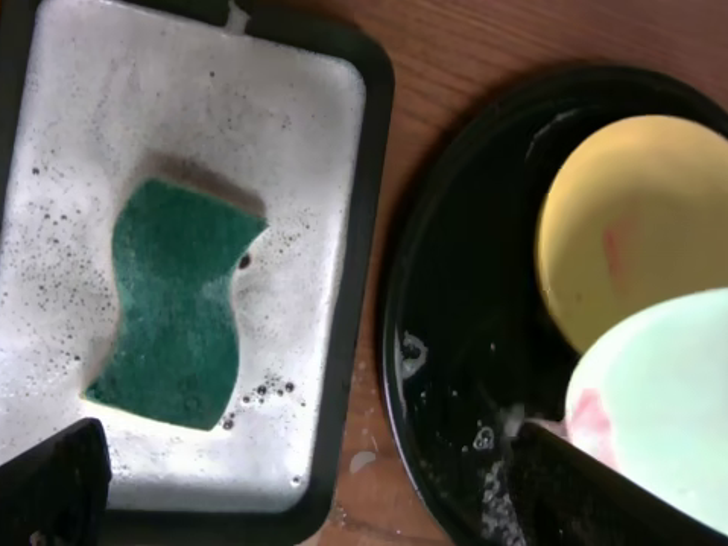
Q: Down or up in the picture: which way must the grey tray seen at x=321, y=136 go to end up at the green sponge?
A: down
Q: Along the horizontal axis, is the green sponge to the left of the gripper? True or false?
A: true
Q: The green sponge doesn't move. Which way, right or left, does the grey tray seen at x=321, y=136 need to travel in the image to reach it?
A: left
